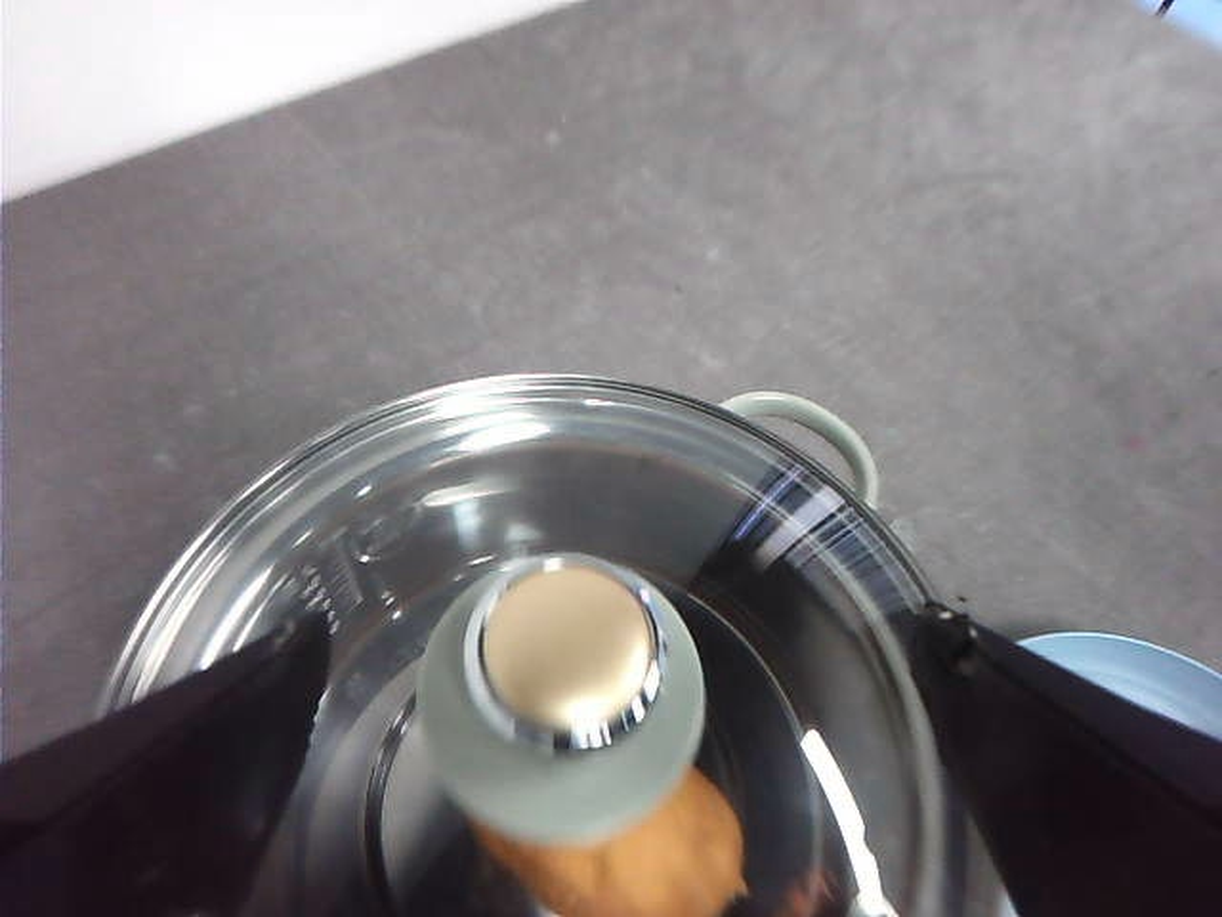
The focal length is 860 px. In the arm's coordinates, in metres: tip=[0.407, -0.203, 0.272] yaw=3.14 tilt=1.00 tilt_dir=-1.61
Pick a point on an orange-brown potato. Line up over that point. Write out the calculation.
Orange-brown potato: pixel (676, 864)
Where the gripper would land: (604, 804)
Error right in the picture ≈ 0.024 m
Error up in the picture ≈ 0.002 m
Picture right, in the arm's axes = (cos(yaw), sin(yaw)) = (cos(3.14), sin(3.14)) = (-1.000, 0.002)
Picture up, in the arm's axes = (-sin(yaw), cos(yaw)) = (-0.002, -1.000)
Move = error right × picture right + error up × picture up = 0.024 × (-1.000, 0.002) + 0.002 × (-0.002, -1.000) = (-0.024, -0.002) m
Goal = tip + move = (0.407, -0.203) + (-0.024, -0.002) = (0.383, -0.205) m
Distance to move = √((-0.024)² + (-0.002)²) = 0.024 m
Lined up to begin with (within 0.02 m)? 0.024 ≥ 0.02, so no
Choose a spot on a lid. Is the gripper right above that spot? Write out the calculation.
Lid: pixel (426, 497)
Where the gripper would land: (604, 804)
Error right in the picture ≈ -0.061 m
Error up in the picture ≈ 0.111 m
Picture right, in the arm's axes = (cos(yaw), sin(yaw)) = (cos(3.14), sin(3.14)) = (-1.000, 0.002)
Picture up, in the arm's axes = (-sin(yaw), cos(yaw)) = (-0.002, -1.000)
Move = error right × picture right + error up × picture up = -0.061 × (-1.000, 0.002) + 0.111 × (-0.002, -1.000) = (0.061, -0.111) m
Goal = tip + move = (0.407, -0.203) + (0.061, -0.111) = (0.468, -0.314) m
Distance to move = √(0.061² + (-0.111)²) = 0.127 m
Lined up (within 0.02 m)? 0.127 ≥ 0.02, so no
